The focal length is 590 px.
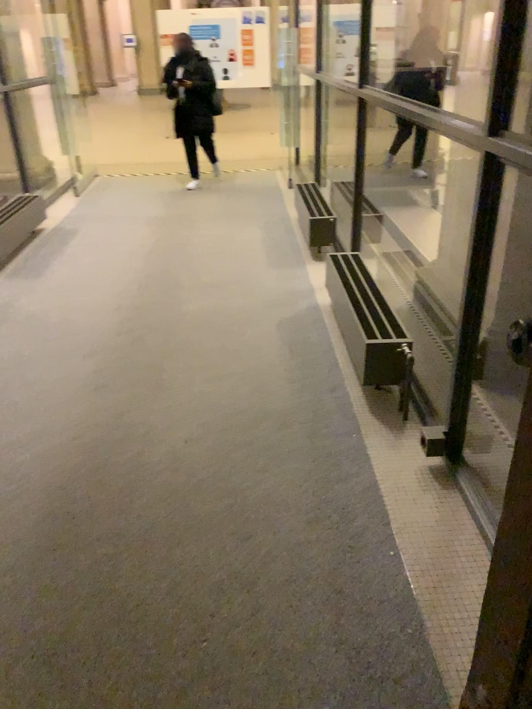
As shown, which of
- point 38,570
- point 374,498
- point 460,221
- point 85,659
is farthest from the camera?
point 460,221

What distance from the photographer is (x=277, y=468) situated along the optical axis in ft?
7.19

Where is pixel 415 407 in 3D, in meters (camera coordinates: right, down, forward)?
(0.64, 0.26, 2.50)

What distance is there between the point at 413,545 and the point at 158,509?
2.78ft

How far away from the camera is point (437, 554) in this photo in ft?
5.91

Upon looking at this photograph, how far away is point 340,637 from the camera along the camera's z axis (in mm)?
1559

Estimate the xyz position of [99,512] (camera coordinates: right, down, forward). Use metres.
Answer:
(-0.56, 0.57, 2.01)

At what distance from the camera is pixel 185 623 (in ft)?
5.30

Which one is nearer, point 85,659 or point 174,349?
point 85,659

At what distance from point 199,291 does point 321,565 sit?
234cm

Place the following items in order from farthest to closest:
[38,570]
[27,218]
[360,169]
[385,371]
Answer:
[27,218], [360,169], [385,371], [38,570]

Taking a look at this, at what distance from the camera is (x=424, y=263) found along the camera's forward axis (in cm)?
351

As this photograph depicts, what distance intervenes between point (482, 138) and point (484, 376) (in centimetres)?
90

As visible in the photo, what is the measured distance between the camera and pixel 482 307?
1886mm

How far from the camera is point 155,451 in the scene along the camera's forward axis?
231 centimetres

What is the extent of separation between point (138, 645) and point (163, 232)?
3.84 m

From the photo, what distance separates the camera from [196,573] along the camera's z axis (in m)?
1.77

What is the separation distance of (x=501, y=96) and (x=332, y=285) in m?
1.49

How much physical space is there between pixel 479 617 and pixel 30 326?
117 inches

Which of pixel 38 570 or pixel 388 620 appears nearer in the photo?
pixel 388 620

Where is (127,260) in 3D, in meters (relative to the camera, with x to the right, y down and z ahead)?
(-1.02, -0.64, 4.36)

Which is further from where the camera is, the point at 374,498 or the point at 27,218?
the point at 27,218

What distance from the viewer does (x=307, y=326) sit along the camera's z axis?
10.7ft
